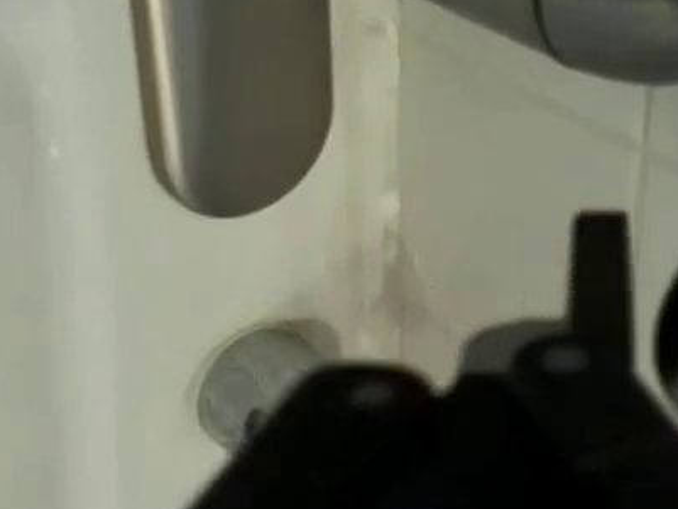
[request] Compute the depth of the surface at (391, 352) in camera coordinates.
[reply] 49.1 cm
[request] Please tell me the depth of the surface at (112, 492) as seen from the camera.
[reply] 45.4 cm
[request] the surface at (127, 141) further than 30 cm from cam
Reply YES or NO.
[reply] YES
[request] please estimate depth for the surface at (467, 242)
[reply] 43.1 cm
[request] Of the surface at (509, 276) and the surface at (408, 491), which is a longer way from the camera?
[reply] The surface at (509, 276)
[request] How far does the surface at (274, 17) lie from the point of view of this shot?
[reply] 38.3 cm
